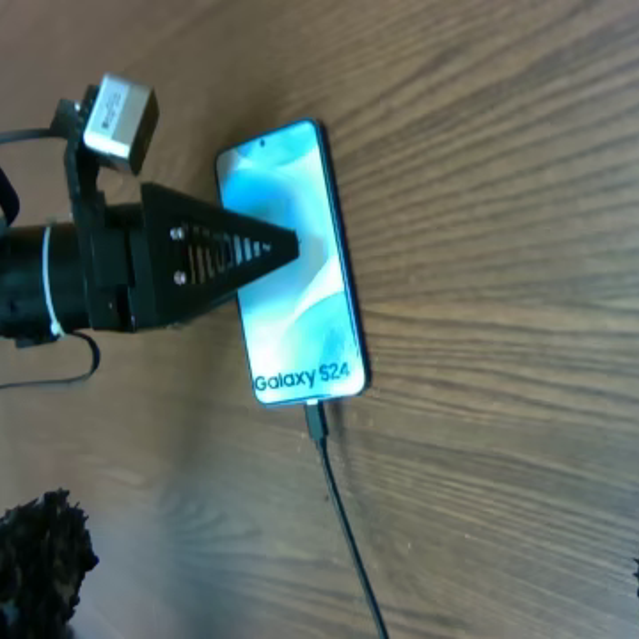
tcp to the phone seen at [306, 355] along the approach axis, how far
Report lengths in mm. 228 mm
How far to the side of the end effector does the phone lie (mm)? 42 mm to the left
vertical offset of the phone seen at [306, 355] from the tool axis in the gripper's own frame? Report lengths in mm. 91 mm down
